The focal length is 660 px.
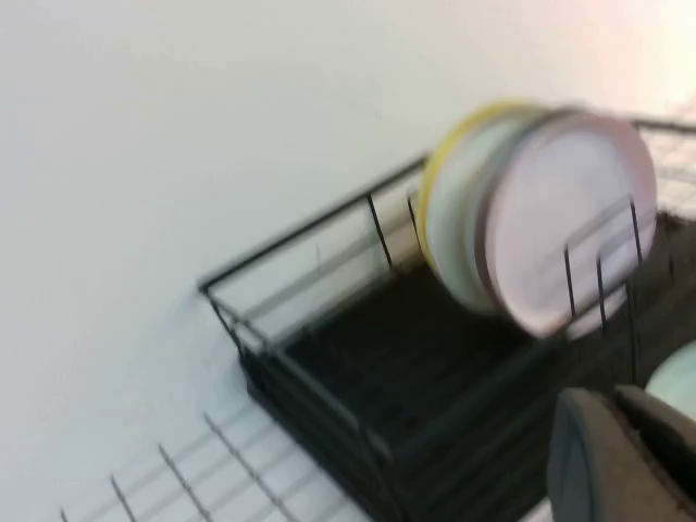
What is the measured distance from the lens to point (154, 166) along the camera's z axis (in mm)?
524

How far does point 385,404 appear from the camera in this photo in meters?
0.550

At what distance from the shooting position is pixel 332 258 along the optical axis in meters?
0.653

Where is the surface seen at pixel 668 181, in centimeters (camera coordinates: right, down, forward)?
(33.8, -9.2, 71.1)

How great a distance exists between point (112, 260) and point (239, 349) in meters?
0.144

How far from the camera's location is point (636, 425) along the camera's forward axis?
0.098 meters

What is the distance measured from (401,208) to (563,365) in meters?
0.237

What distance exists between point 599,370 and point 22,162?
1.470 feet

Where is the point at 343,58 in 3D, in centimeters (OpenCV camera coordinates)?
(-0.7, -18.5, 58.6)

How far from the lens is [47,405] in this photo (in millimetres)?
535

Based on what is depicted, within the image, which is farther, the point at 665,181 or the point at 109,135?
the point at 665,181

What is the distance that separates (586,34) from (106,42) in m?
0.519

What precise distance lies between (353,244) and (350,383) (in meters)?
0.148

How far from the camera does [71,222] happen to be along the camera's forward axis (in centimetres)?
50.2

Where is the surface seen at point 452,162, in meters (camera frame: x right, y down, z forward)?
(0.080, -0.082, 0.519)

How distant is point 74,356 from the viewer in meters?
0.534

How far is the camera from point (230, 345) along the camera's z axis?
610 millimetres

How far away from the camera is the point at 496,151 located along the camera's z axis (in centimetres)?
49.8

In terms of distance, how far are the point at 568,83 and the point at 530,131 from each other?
299 mm

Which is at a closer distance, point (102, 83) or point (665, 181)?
point (102, 83)
